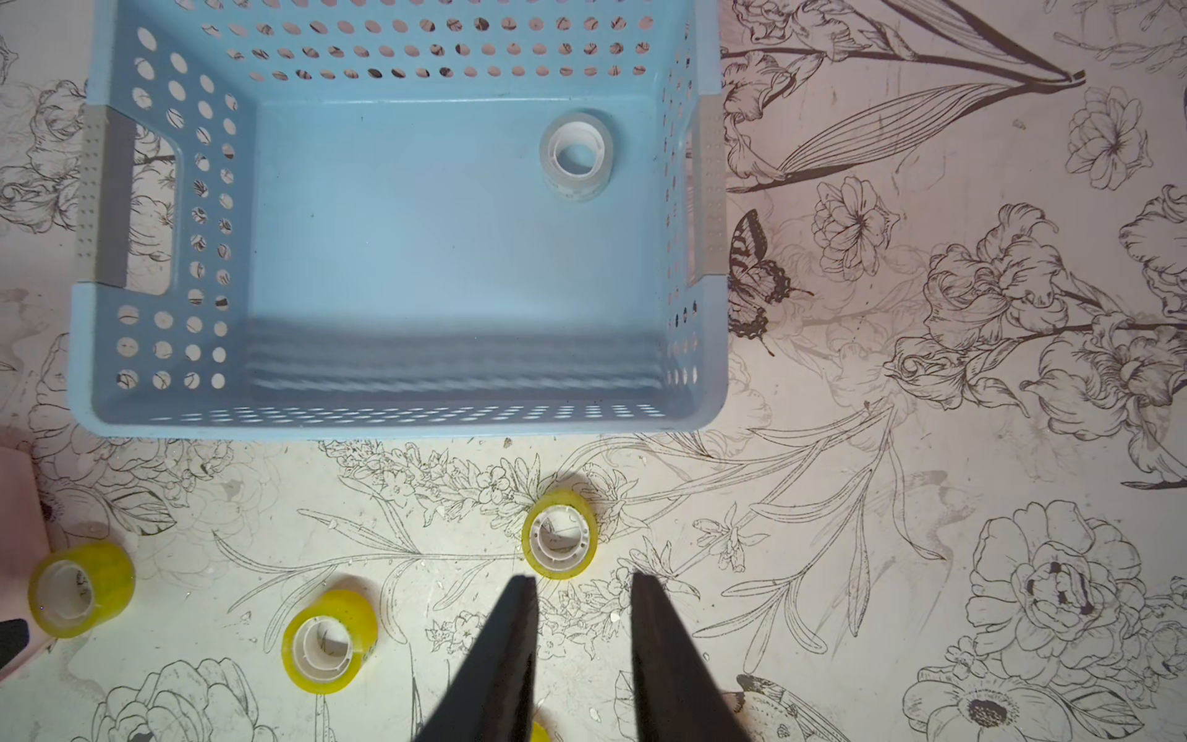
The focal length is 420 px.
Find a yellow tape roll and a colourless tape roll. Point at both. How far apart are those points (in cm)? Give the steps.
Yellow tape roll: at (331, 635), depth: about 26.2 cm
Colourless tape roll: at (578, 143), depth: about 27.3 cm
Offset across the image: about 33.3 cm
Depth offset = 27.3 - 26.2 = 1.1 cm
Straight-line distance = sqrt(offset across the image^2 + depth offset^2) = sqrt(33.3^2 + 1.1^2) = 33.3 cm
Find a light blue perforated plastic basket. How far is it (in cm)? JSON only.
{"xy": [405, 297], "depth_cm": 27.2}
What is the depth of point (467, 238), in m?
0.273
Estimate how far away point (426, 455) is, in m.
0.268
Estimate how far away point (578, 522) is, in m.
0.253
